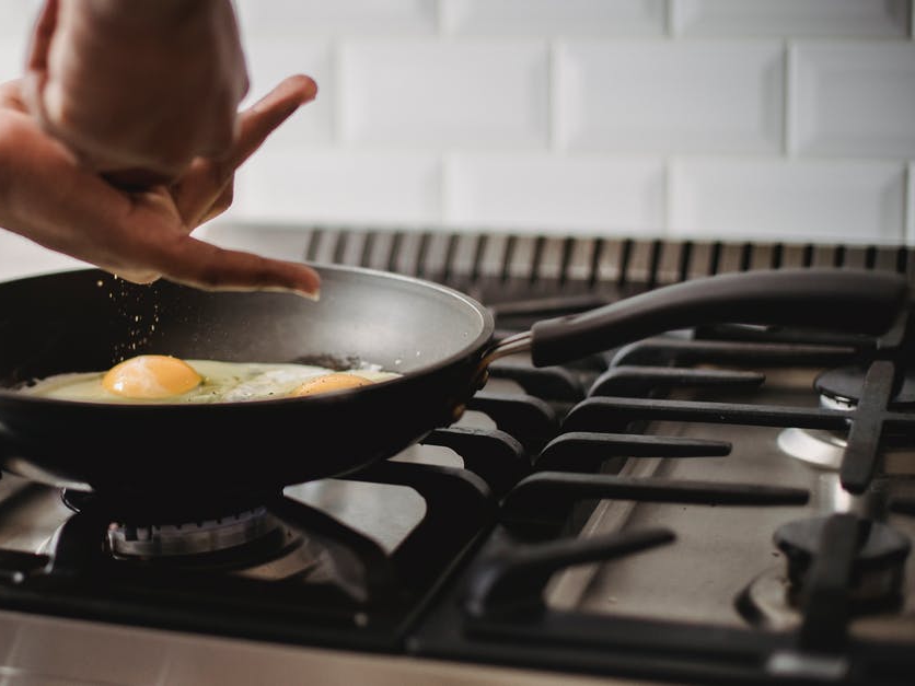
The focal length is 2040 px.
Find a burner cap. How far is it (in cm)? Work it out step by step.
Location: (190, 535)
Endpoints: (108, 544), (277, 524)
Size in the image = sqrt((277 - 108)^2 + (544 - 524)^2) = 170 px
Actual size ≈ 7.1 cm
Depth = focal length * actual size / size in the image = 2040 * 7.1 / 170 = 85.2 cm
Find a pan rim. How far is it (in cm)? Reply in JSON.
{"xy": [73, 404], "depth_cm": 76.8}
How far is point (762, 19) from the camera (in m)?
1.152
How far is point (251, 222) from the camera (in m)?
1.324
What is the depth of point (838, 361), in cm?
103.4
